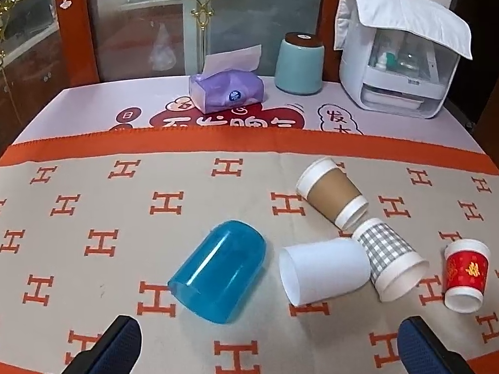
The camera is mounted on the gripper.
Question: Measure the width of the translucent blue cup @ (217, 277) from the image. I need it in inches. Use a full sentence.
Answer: The estimated width of the translucent blue cup @ (217, 277) is 2.8 in.

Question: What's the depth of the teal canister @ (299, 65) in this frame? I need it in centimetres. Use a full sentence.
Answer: Looking through the camera, the teal canister @ (299, 65) is about 59.3 cm away.

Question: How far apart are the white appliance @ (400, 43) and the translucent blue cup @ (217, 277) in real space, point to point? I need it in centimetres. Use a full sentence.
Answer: The distance of the white appliance @ (400, 43) from the translucent blue cup @ (217, 277) is about 61.2 cm.

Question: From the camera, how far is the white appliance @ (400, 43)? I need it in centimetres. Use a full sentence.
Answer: The distance between the lens and the white appliance @ (400, 43) is 52.0 cm.

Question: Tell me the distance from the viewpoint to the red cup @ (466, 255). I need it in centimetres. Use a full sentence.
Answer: The red cup @ (466, 255) lies at roughly 32.5 cm from the camera.

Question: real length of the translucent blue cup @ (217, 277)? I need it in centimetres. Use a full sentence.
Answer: Along its longest axis, the translucent blue cup @ (217, 277) measures 11.1 cm.

